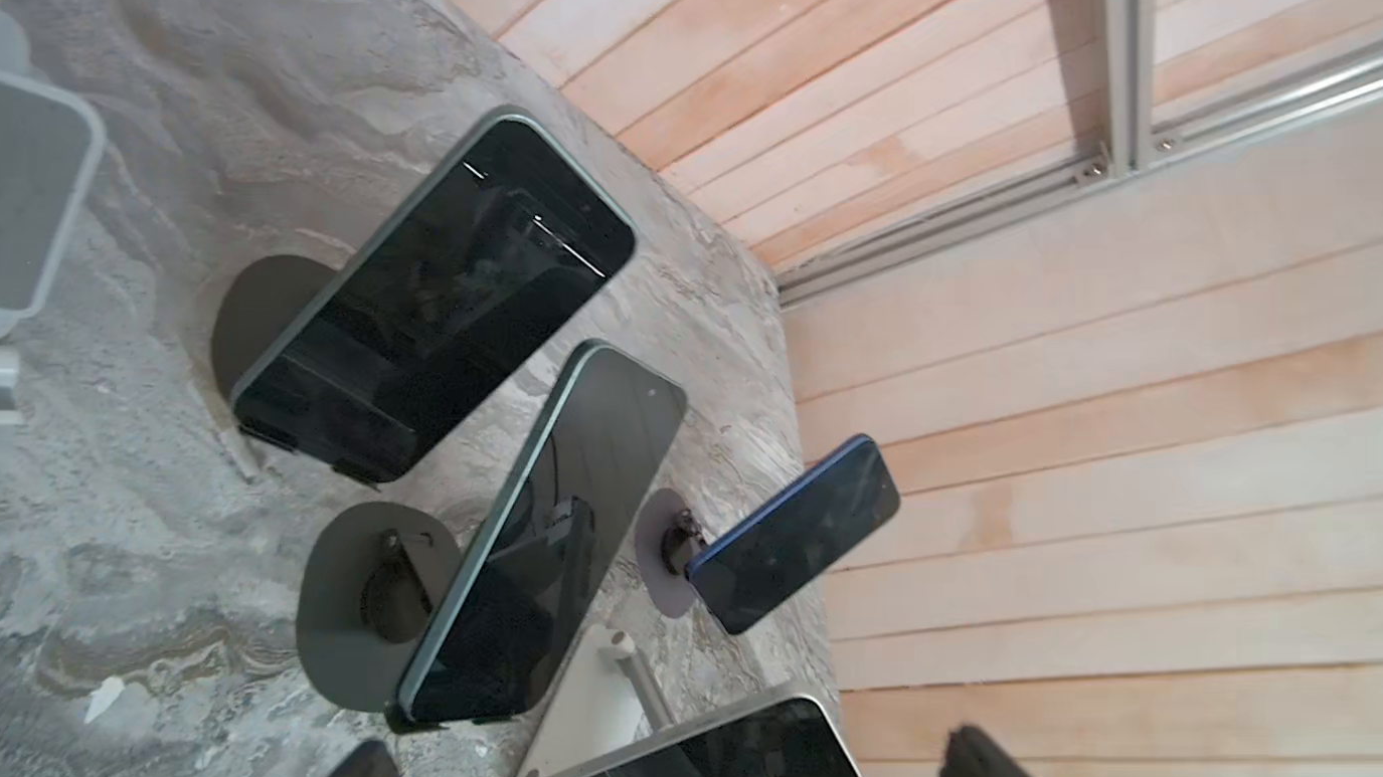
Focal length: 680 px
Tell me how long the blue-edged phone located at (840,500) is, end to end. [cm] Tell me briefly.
The estimated length of the blue-edged phone located at (840,500) is 14.6 cm.
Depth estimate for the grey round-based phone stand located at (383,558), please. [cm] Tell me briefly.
The depth of the grey round-based phone stand located at (383,558) is 30.0 cm.
